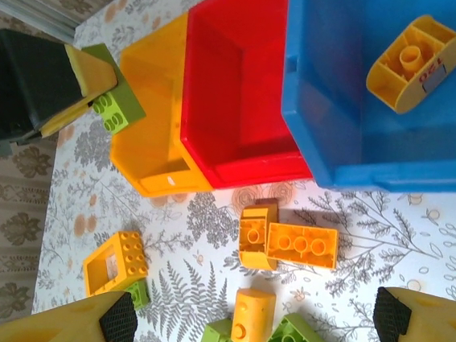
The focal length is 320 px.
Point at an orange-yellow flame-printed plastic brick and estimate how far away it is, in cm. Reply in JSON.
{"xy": [254, 308], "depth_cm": 27.7}
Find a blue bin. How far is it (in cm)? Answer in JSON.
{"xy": [445, 146], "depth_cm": 23.0}
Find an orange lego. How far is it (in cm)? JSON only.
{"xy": [124, 246], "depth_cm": 40.3}
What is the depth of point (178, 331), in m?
0.362
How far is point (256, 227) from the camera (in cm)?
29.8
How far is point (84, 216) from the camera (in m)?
0.534
